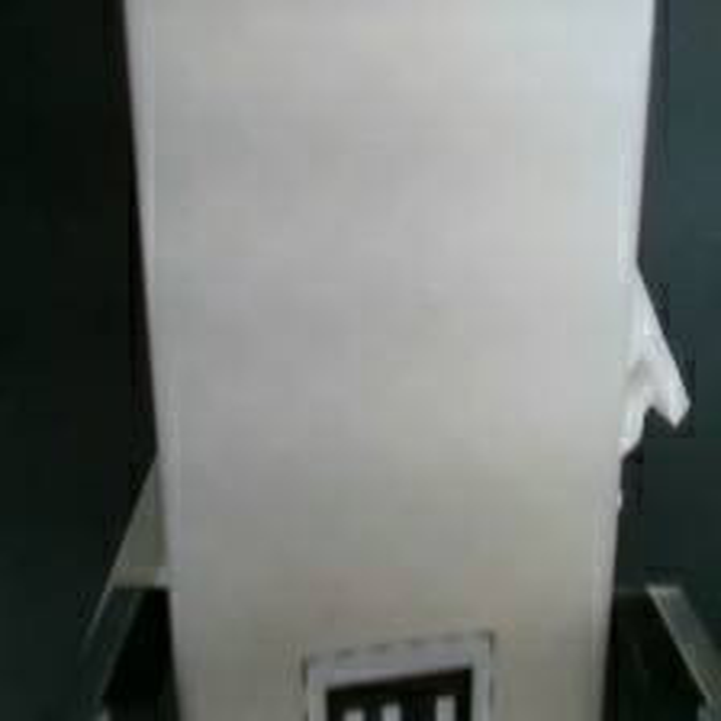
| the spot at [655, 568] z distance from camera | 26.5 cm |
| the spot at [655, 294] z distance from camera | 24.2 cm |
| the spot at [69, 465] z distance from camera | 22.2 cm |
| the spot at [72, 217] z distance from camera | 20.7 cm |
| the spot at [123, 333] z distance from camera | 21.6 cm |
